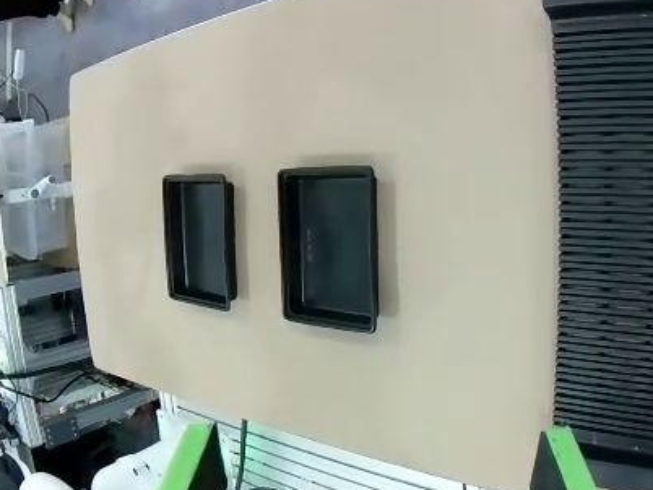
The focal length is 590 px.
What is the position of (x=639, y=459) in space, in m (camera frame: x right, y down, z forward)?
(0.297, 0.204, 0.469)

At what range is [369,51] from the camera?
644 mm

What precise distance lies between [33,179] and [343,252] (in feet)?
6.157

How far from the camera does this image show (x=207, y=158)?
0.834 meters

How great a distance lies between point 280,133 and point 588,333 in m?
0.449

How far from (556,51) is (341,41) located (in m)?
0.267

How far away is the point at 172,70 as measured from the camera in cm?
86.1

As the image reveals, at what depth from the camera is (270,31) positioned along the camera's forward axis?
2.396 ft

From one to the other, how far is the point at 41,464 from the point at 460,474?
2.620 meters

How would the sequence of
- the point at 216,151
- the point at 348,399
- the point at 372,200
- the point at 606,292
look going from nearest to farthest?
the point at 606,292
the point at 372,200
the point at 348,399
the point at 216,151

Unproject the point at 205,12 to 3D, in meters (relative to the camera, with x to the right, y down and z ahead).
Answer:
(-0.462, -0.877, 2.036)

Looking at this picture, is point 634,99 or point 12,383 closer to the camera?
point 634,99

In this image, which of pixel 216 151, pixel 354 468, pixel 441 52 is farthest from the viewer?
pixel 354 468

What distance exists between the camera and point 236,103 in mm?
784

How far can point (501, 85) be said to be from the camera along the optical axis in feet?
1.820

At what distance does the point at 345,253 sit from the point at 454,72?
252 mm

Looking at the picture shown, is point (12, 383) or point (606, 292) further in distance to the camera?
point (12, 383)

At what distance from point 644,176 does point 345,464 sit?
0.687 m

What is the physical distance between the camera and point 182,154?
2.845 ft

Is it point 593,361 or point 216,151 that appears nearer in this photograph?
point 593,361

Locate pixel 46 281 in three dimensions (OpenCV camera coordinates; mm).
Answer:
(-1055, 125, 2007)

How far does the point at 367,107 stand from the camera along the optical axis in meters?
0.656

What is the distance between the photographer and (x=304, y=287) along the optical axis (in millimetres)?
744
